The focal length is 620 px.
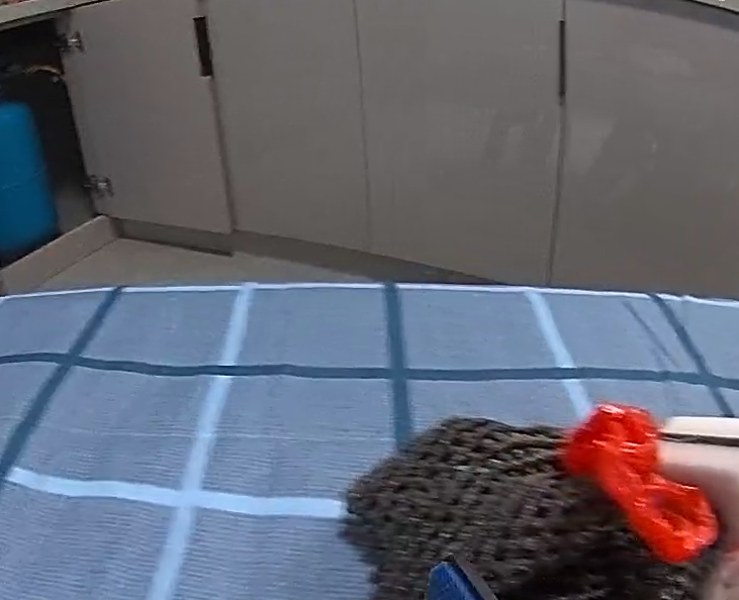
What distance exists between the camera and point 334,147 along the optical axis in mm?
1381

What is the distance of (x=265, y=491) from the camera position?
28.4cm

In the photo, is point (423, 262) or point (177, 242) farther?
point (177, 242)

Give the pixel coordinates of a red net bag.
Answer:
(638, 475)

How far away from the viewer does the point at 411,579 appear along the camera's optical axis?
20.9cm

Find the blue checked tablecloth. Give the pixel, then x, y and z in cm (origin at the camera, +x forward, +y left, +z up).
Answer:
(160, 465), at (29.4, 10.4, -8.3)

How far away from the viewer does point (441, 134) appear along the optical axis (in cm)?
126.7

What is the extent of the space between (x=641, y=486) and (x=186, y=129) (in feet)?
5.00

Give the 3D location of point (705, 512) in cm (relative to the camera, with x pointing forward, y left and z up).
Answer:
(17.9, -11.7, -6.2)

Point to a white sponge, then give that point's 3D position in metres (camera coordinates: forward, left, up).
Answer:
[724,465], at (0.201, -0.137, -0.052)

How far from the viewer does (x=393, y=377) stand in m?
0.36

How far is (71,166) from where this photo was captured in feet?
5.69

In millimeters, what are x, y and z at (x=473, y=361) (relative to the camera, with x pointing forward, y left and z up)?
(378, -64, -35)

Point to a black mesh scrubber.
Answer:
(481,505)

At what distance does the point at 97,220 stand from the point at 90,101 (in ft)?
1.23

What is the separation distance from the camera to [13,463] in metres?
0.28

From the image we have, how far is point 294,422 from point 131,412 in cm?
9.3

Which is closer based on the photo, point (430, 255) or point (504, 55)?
point (504, 55)

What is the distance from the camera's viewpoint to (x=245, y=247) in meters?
1.62

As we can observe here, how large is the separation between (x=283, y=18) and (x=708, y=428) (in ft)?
4.19

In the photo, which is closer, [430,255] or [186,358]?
[186,358]

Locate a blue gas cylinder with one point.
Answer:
[8,182]
